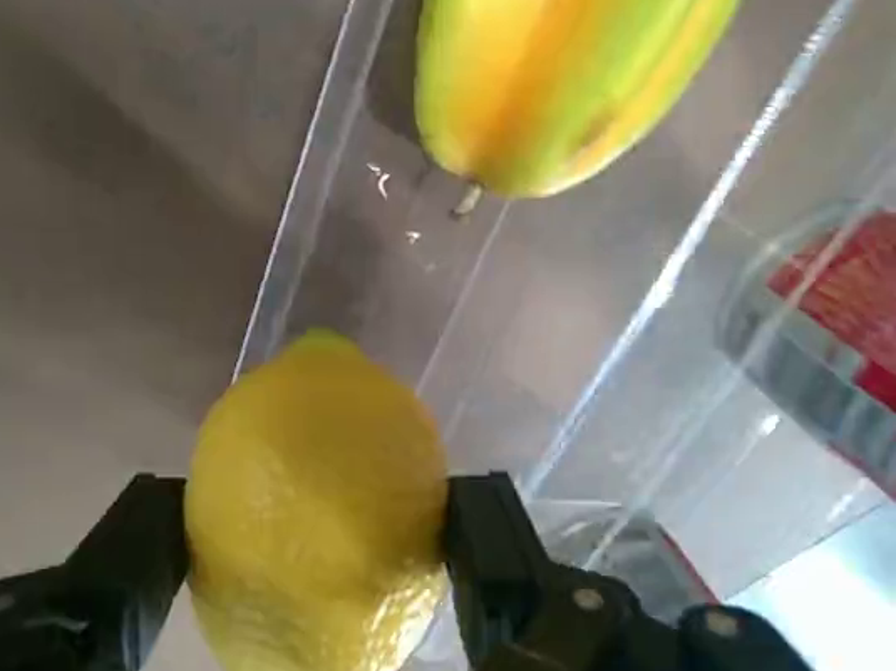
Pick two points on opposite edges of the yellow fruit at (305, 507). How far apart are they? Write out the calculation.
Actual size ≈ 5.1 cm
Endpoints: (186, 507), (444, 507)
Size in pixels = 444 - 186 = 258 px
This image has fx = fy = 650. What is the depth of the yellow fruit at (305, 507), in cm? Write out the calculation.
Distance = focal length · actual size / size in pixels = 650 · 5.1 / 258 = 12.8 cm
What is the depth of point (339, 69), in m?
0.183
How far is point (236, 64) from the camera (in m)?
0.176
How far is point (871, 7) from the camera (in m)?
0.213
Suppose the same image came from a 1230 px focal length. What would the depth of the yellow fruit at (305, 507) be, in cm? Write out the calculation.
Distance = focal length · actual size / size in pixels = 1230 · 5.1 / 258 = 24.3 cm
